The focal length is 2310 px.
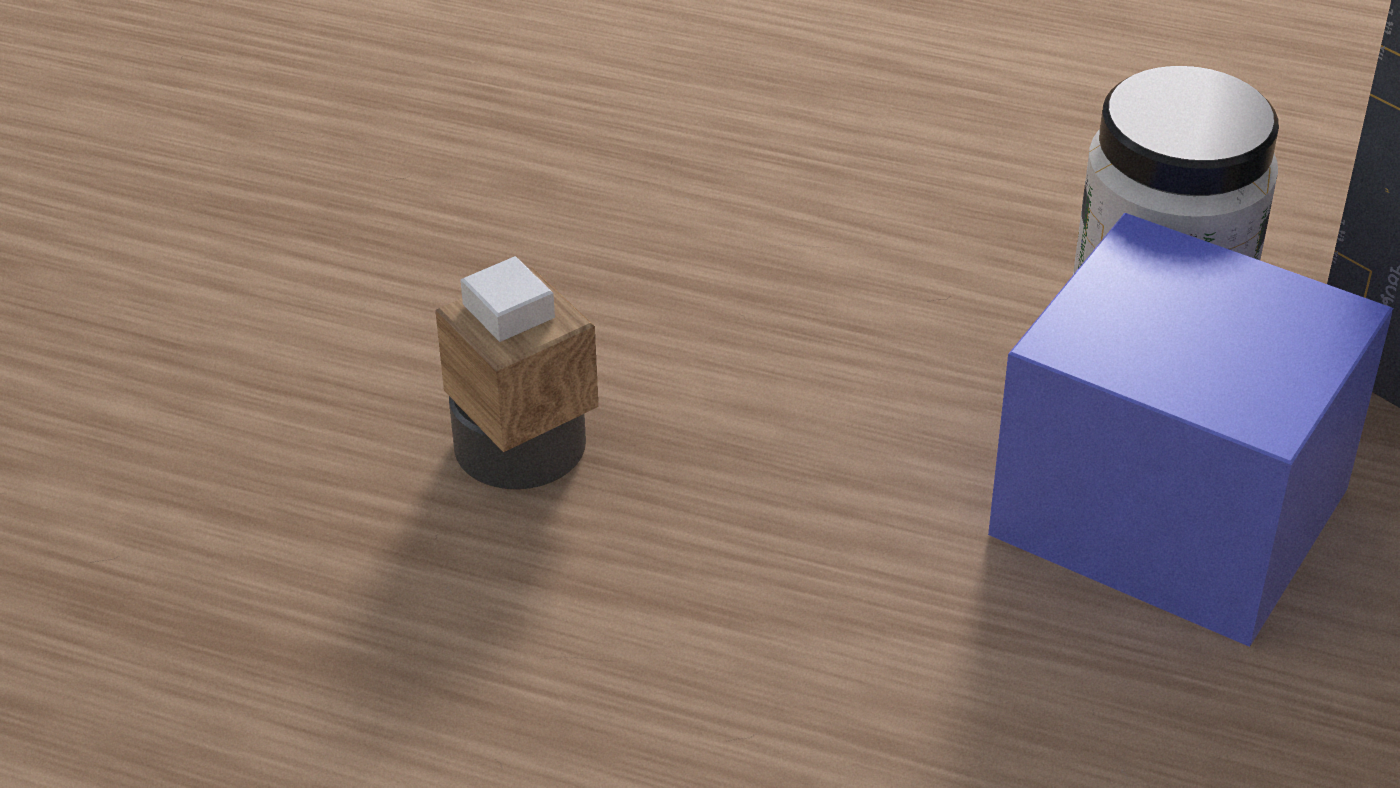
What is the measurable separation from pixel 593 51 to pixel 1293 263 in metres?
0.313

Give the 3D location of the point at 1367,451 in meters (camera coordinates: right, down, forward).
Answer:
(0.235, 0.020, 0.812)

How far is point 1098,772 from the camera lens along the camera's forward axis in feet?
2.319

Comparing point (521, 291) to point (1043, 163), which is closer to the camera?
point (521, 291)

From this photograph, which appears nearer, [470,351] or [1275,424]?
[1275,424]

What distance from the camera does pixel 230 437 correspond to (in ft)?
2.693

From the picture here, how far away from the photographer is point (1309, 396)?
0.711m

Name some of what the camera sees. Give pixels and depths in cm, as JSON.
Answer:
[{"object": "box", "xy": [1184, 423], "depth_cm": 70.3}]

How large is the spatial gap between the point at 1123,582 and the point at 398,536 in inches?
9.57

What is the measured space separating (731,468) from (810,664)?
9.4 centimetres

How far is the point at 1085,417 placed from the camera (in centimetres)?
72.5

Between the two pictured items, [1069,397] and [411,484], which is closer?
[1069,397]

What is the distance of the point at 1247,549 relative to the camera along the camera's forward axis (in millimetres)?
719

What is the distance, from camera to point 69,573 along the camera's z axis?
30.39 inches

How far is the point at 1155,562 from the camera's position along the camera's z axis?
29.33 inches

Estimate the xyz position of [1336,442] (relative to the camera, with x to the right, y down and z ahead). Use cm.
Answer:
(20.5, 1.6, 74.3)

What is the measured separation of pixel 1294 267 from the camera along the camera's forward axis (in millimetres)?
889

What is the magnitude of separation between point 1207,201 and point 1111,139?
3.8 centimetres
